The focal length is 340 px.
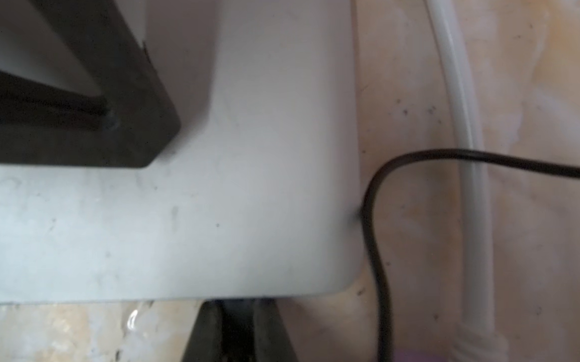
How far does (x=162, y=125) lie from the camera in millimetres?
75

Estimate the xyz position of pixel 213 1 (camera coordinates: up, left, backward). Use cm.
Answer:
(4.9, 2.2, -9.2)

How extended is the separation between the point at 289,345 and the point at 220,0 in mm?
88

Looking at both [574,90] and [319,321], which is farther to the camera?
[574,90]

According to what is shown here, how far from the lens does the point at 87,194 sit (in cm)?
8.6

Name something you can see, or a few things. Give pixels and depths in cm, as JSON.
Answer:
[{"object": "grey laptop", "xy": [61, 233], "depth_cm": 8.4}]

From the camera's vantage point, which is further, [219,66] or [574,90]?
[574,90]

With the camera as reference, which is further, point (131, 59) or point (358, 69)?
point (358, 69)

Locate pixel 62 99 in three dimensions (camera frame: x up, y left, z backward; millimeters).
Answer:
(16, 50, -65)

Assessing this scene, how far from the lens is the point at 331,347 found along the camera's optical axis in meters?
0.110

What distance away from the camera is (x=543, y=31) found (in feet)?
0.421

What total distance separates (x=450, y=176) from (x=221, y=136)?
0.247ft

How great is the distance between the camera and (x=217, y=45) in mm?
92

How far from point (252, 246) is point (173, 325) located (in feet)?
0.111

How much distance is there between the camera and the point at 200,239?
9.2 cm

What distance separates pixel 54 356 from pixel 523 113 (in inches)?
6.41

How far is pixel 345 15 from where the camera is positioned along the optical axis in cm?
9.9

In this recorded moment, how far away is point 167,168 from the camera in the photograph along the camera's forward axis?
9.0 cm
